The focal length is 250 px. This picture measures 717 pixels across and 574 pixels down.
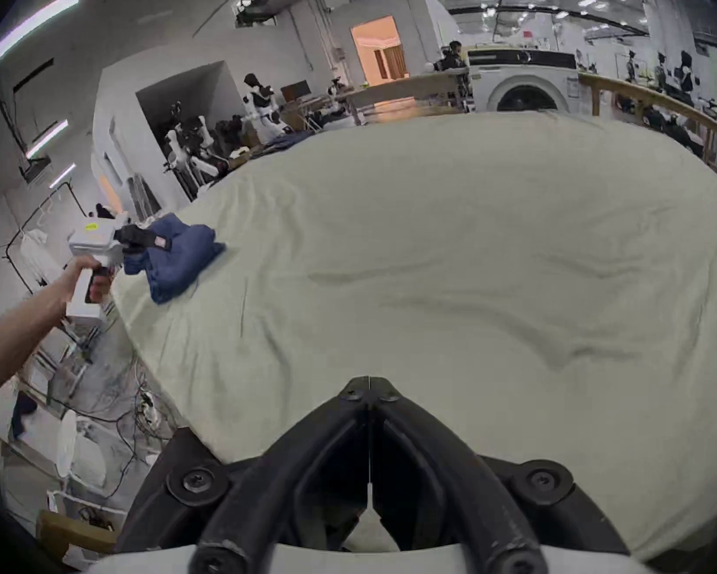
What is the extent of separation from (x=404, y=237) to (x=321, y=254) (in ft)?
0.343

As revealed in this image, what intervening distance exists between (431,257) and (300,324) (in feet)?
0.488

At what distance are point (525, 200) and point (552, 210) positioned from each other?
0.130 ft

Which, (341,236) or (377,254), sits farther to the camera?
(341,236)

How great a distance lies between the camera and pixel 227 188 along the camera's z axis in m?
0.765

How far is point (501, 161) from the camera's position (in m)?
0.353

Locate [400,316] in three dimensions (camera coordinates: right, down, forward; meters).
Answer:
(0.036, 0.026, 0.211)

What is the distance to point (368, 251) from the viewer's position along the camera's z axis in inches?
11.13

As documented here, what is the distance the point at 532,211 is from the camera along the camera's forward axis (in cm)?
24.4

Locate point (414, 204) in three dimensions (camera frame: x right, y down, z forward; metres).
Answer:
(0.077, -0.114, 0.326)

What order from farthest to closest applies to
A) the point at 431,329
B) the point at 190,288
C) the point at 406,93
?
the point at 406,93 → the point at 190,288 → the point at 431,329

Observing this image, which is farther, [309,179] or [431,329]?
[309,179]

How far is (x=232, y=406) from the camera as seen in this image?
0.197 metres

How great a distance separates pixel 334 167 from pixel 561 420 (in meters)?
0.608

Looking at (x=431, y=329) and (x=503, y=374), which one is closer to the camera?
(x=503, y=374)

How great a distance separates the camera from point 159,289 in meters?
0.370

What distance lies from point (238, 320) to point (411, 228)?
9.27 inches

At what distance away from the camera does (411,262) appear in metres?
0.249

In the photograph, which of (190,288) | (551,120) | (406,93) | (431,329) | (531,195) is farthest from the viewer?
(406,93)

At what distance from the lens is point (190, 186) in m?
3.320

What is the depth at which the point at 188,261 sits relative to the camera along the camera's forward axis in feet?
1.240

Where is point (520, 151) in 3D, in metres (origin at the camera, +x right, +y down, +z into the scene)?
(0.312, -0.257, 0.364)

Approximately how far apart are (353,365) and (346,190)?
0.327 meters
